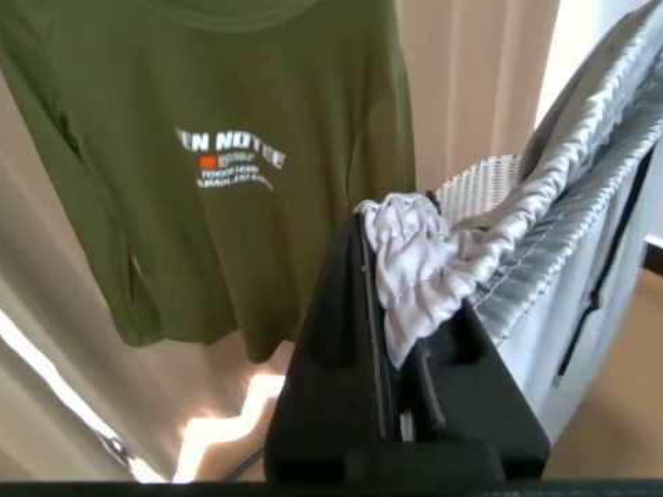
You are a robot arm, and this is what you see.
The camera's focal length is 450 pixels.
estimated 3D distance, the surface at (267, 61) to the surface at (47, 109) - 29 centimetres
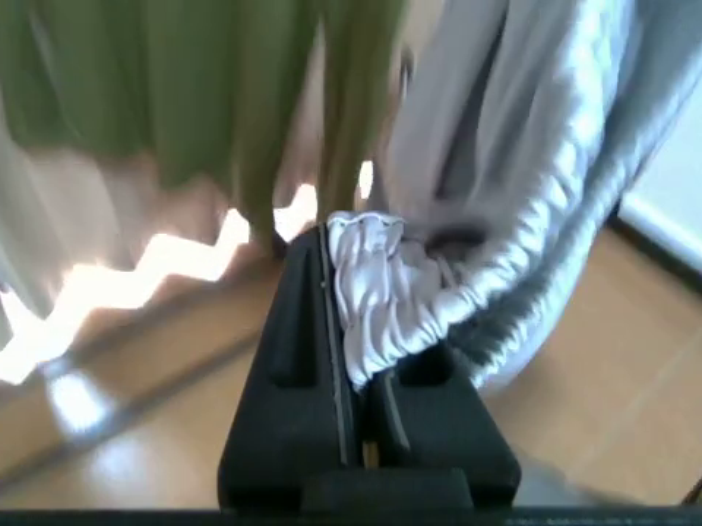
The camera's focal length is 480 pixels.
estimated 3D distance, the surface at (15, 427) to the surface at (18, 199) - 39 centimetres
